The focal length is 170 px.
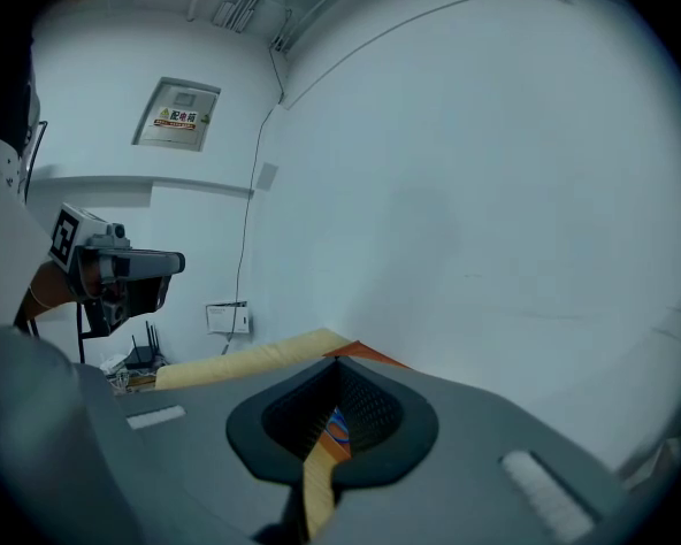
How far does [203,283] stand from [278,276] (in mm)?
564

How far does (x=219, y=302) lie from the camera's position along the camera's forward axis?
3.513 feet

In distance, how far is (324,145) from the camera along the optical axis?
0.690 m

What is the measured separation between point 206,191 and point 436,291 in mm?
1354

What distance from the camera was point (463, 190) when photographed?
0.347 meters

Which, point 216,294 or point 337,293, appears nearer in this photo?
point 337,293

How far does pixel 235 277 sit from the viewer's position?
1.130 meters

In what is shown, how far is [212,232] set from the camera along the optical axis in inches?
38.55

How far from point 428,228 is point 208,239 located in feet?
4.072

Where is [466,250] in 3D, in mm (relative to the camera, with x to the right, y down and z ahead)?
(296, -53, 355)

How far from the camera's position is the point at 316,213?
2.440 feet

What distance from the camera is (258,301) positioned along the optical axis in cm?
117.8

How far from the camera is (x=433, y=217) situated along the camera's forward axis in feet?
1.335

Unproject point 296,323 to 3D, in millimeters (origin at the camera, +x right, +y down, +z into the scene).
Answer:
(-238, 277, 893)

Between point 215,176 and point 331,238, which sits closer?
point 331,238

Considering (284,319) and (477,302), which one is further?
(284,319)

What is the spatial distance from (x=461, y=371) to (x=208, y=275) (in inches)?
54.82
